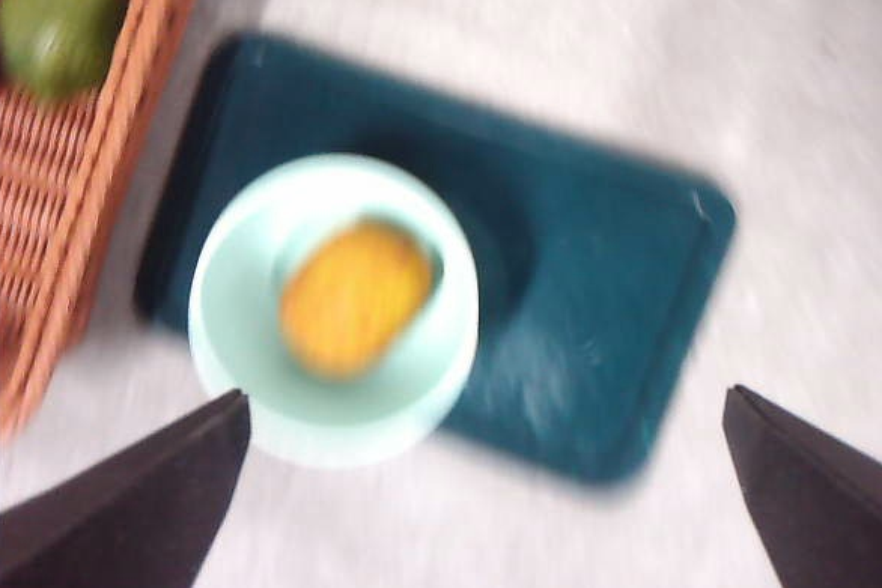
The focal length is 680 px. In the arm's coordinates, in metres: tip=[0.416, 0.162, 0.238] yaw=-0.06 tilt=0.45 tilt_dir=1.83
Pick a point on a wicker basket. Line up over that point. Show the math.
Wicker basket: pixel (65, 157)
Spot straight below the gripper: (549, 333)
Error right in the picture ≈ -0.238 m
Error up in the picture ≈ 0.083 m
Picture right, in the arm's axes = (cos(yaw), sin(yaw)) = (cos(-0.06), sin(-0.06)) = (0.998, -0.060)
Picture up, in the arm's axes = (-sin(yaw), cos(yaw)) = (0.060, 0.998)
Move = error right × picture right + error up × picture up = -0.238 × (0.998, -0.060) + 0.083 × (0.060, 0.998) = (-0.233, 0.097) m
Target = tip + move = (0.416, 0.162) + (-0.233, 0.097) = (0.183, 0.259) m
Length of the move = √((-0.233)² + 0.097²) = 0.252 m
Lined up before moving (within 0.02 m)? 0.252 ≥ 0.02, so no
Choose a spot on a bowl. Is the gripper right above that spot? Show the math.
Bowl: pixel (313, 421)
Spot straight below the gripper: (549, 333)
Error right in the picture ≈ -0.097 m
Error up in the picture ≈ -0.036 m
Picture right, in the arm's axes = (cos(yaw), sin(yaw)) = (cos(-0.06), sin(-0.06)) = (0.998, -0.060)
Picture up, in the arm's axes = (-sin(yaw), cos(yaw)) = (0.060, 0.998)
Move = error right × picture right + error up × picture up = -0.097 × (0.998, -0.060) + (-0.036) × (0.060, 0.998) = (-0.099, -0.030) m
Target = tip + move = (0.416, 0.162) + (-0.099, -0.030) = (0.317, 0.132) m
Length of the move = √((-0.099)² + (-0.030)²) = 0.103 m
Lined up (within 0.02 m)? 0.103 ≥ 0.02, so no
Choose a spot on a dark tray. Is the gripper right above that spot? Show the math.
Dark tray: pixel (601, 247)
Spot straight below the gripper: (549, 333)
Error right in the picture ≈ 0.024 m
Error up in the picture ≈ 0.041 m
Picture right, in the arm's axes = (cos(yaw), sin(yaw)) = (cos(-0.06), sin(-0.06)) = (0.998, -0.060)
Picture up, in the arm's axes = (-sin(yaw), cos(yaw)) = (0.060, 0.998)
Move = error right × picture right + error up × picture up = 0.024 × (0.998, -0.060) + 0.041 × (0.060, 0.998) = (0.026, 0.039) m
Target = tip + move = (0.416, 0.162) + (0.026, 0.039) = (0.442, 0.201) m
Length of the move = √(0.026² + 0.039²) = 0.047 m
Lined up (within 0.02 m)? 0.047 ≥ 0.02, so no
